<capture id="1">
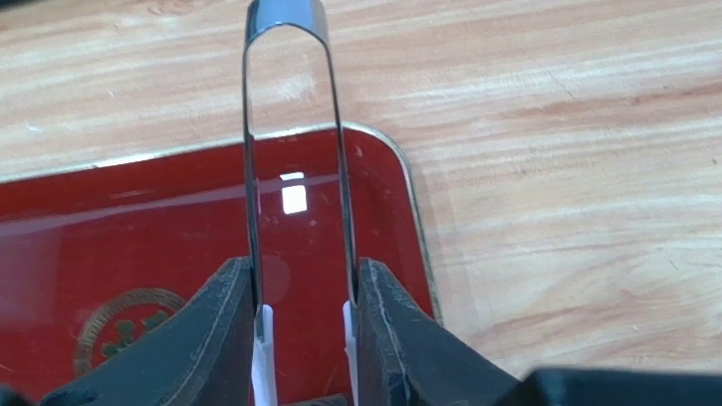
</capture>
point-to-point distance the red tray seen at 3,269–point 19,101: 9.1 cm.
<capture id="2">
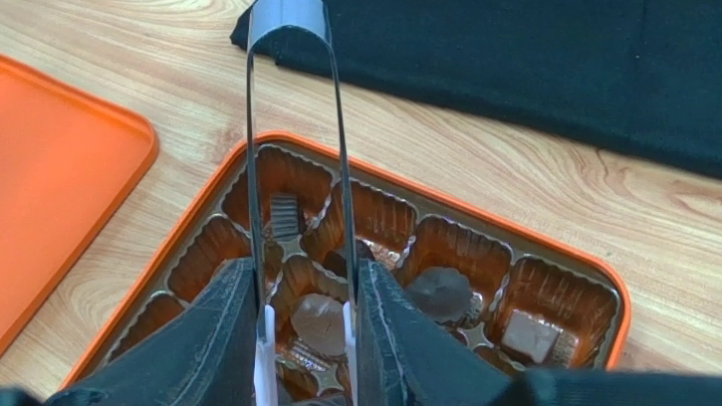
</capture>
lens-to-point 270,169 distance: 31.3 cm.
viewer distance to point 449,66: 37.7 cm.
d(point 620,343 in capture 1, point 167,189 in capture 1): 19.7 cm.
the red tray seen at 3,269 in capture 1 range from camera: 26.9 cm.
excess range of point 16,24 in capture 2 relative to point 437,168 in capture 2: 8.6 cm.
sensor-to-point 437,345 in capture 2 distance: 9.5 cm.
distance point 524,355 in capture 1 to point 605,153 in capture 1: 9.8 cm.
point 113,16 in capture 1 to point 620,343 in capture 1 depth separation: 7.4 cm.
